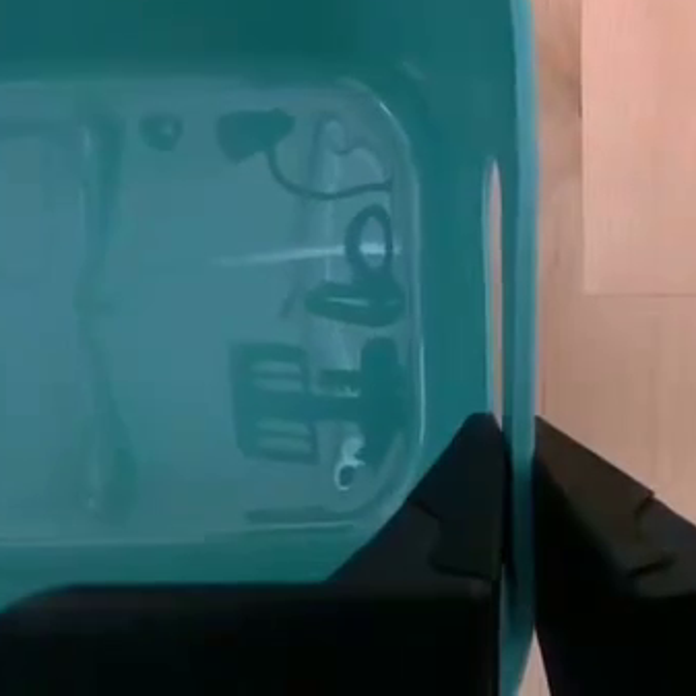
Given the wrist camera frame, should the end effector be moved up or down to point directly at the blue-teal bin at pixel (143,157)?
up
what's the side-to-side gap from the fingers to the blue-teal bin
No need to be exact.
left: 8 cm
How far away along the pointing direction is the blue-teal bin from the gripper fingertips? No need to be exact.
6 cm
